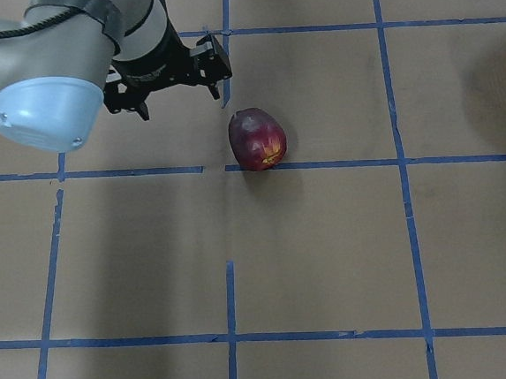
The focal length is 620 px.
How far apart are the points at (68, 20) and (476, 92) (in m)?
0.664
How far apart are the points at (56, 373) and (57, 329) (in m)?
0.056
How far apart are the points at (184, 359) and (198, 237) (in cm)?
16.2
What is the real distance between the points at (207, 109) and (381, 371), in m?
0.436
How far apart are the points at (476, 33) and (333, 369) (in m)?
0.560
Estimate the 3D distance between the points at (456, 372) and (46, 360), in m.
0.512
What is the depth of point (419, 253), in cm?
81.9
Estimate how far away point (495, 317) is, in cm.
77.7
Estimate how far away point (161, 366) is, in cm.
77.3
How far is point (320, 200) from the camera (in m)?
0.859
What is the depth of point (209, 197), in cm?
86.8
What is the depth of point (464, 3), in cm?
98.2
